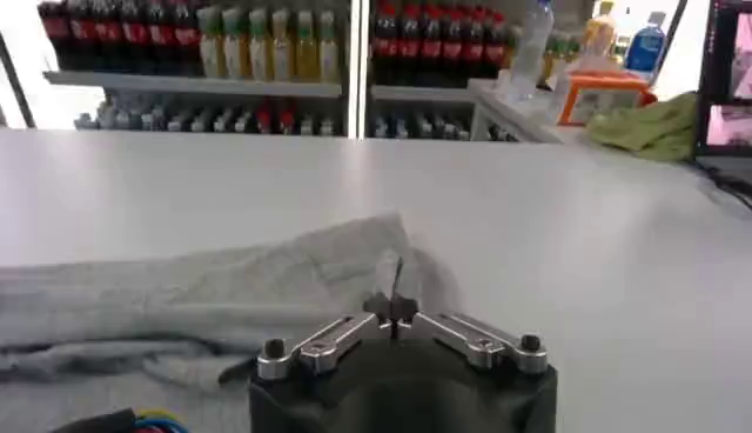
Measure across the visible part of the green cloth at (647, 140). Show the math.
True size ≈ 8.4 cm
Edges: (640, 108), (652, 159)
Size in the image = √((652 - 640)² + (159 - 108)²) = 52 px
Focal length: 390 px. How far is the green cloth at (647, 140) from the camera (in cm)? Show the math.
Distance = focal length · true size / size in the image = 390 · 8.4 / 52 = 63.0 cm
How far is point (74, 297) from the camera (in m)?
0.250
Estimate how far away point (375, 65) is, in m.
1.239
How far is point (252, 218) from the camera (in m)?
0.363
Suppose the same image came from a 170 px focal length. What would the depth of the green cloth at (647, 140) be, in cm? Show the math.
Distance = focal length · true size / size in the image = 170 · 8.4 / 52 = 27.5 cm
